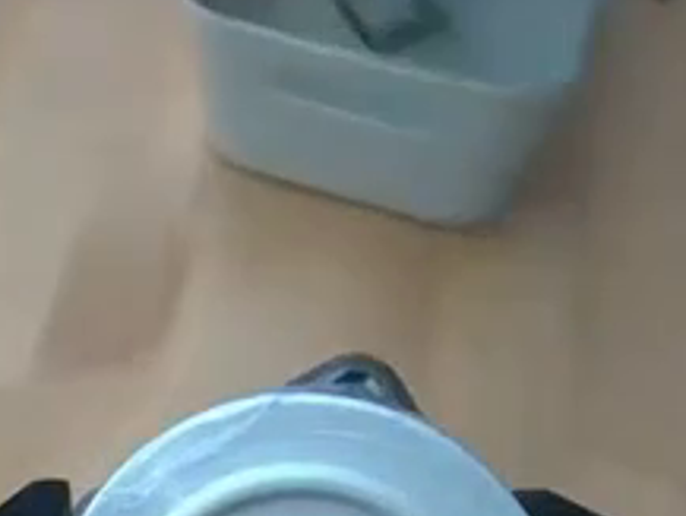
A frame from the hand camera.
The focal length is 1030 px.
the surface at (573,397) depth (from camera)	0.364 m.
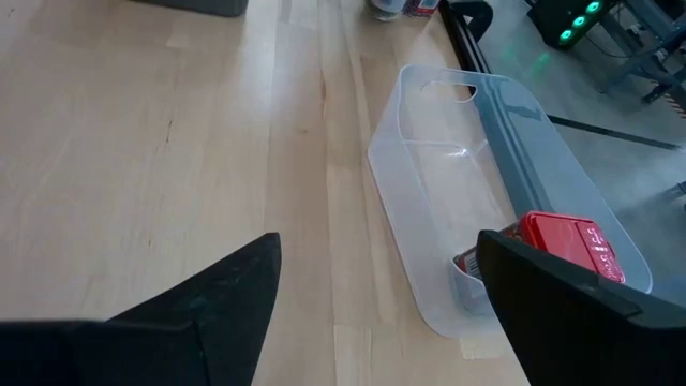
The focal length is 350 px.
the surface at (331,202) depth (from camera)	0.275 m.
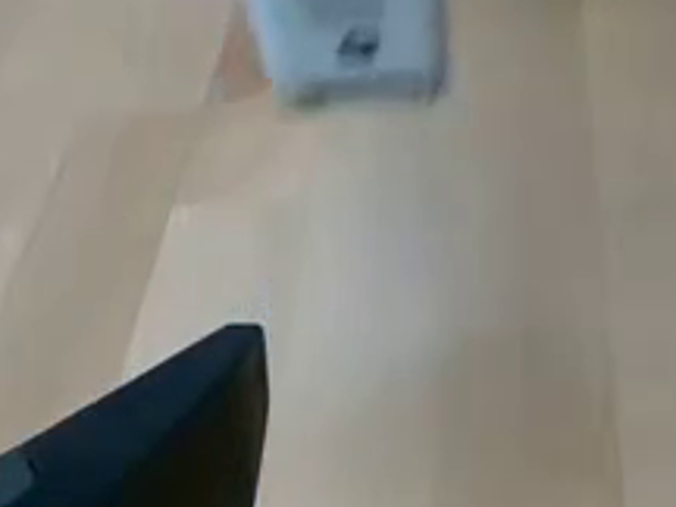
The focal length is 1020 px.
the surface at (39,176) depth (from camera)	0.367 m.
